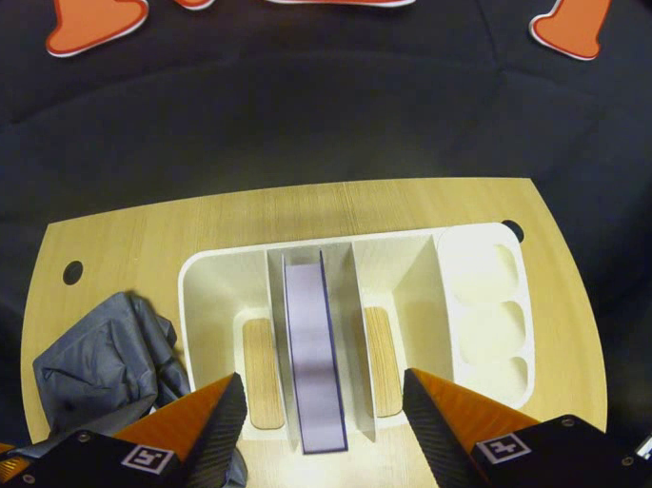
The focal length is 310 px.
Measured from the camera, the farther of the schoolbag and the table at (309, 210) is the table.
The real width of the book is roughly 31 mm.
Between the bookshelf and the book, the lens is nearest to the book.
